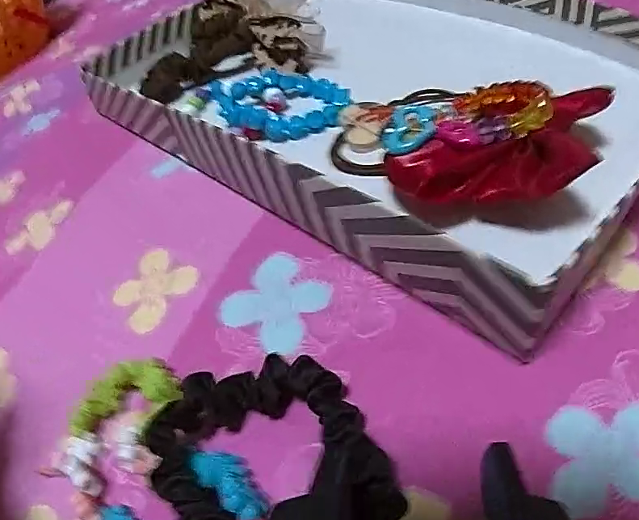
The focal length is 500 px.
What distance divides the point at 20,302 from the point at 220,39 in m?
0.206

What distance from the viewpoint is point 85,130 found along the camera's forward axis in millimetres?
312

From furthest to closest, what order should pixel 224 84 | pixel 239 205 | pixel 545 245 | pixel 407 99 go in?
pixel 224 84
pixel 407 99
pixel 239 205
pixel 545 245

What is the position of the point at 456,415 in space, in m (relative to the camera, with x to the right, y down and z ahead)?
(0.038, 0.043, 0.129)

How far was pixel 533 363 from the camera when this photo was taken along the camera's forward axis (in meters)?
0.135

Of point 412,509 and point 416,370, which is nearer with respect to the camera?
point 412,509

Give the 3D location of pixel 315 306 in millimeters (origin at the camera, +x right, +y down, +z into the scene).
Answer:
(-1, 15, 165)

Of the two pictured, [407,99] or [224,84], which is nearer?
[407,99]

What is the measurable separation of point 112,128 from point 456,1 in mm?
247

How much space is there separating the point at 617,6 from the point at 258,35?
303mm

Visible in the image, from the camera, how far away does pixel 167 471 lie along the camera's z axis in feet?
0.404

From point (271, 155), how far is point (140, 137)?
146 mm

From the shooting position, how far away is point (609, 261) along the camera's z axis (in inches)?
6.09

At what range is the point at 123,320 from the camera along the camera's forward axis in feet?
0.592

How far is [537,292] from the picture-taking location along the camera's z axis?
0.109 m

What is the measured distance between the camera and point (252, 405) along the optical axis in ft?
0.460

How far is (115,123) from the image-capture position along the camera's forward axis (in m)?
0.303

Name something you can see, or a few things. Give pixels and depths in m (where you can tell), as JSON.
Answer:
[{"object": "striped box", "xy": [403, 237], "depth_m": 0.138}, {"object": "red scrunchie", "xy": [508, 156], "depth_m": 0.169}, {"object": "black scrunchie", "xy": [282, 431], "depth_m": 0.136}, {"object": "blue bead bracelet", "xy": [282, 107]}]
